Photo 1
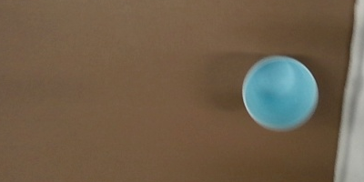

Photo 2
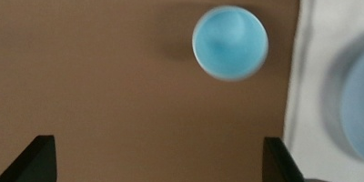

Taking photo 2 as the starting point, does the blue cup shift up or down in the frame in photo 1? down
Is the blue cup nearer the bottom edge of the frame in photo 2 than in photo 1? no
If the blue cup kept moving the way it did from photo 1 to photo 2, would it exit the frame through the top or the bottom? the top
